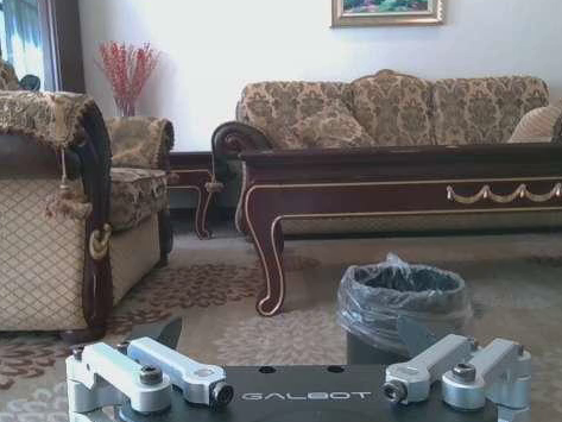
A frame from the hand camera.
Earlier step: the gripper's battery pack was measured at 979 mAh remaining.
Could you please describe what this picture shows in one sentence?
A robot gripper is in the foreground of a living room with ornate patterned sofas, dark carved wooden tables, a lined waste bin on a patterned carpet, and a vase of red sprigs.
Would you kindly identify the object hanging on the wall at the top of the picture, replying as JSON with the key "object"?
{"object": "framed painting"}
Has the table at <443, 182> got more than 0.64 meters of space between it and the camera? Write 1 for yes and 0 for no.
1
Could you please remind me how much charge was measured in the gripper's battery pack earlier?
979 mAh
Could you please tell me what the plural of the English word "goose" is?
Geese
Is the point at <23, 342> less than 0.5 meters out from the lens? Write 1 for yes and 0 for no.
0
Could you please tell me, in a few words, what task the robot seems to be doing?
Possibly approaching the trash bin
